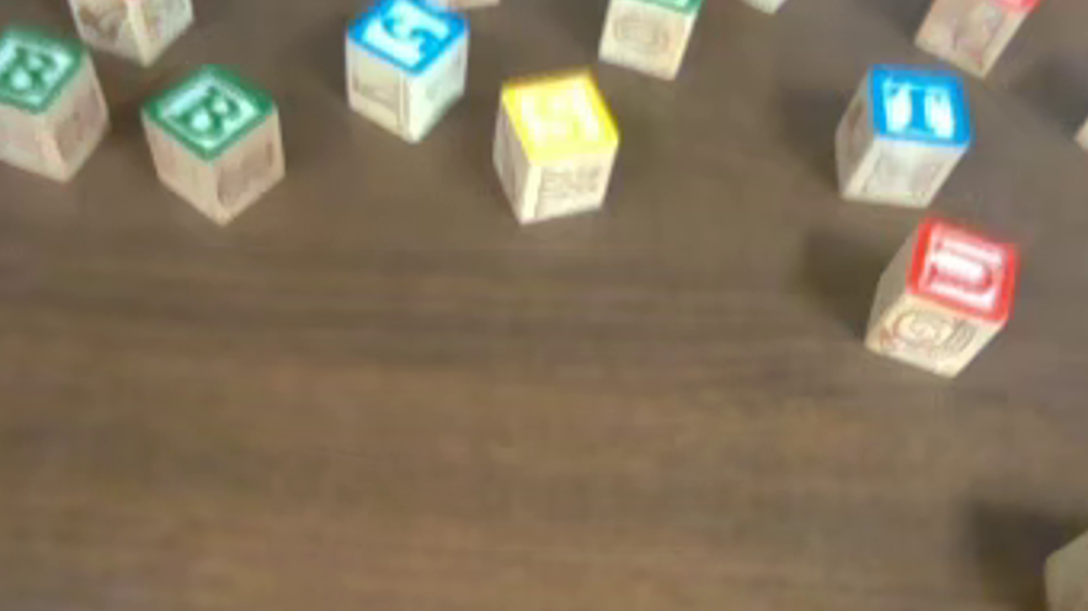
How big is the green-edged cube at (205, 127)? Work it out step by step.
Real span ~ 4.1 cm
Endpoints: (173, 87), (259, 194)
Span in pixels = sqrt((259 - 173)**2 + (194 - 87)**2) = 137 px
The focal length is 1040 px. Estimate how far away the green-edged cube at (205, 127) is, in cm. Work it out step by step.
Depth = focal length * real span / span in pixels = 1040 * 4.1 / 137 = 31.1 cm
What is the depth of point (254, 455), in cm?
29.6
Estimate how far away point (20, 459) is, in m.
0.290
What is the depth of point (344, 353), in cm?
31.4
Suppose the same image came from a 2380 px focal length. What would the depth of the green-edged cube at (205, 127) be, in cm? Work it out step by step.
Depth = focal length * real span / span in pixels = 2380 * 4.1 / 137 = 71.2 cm
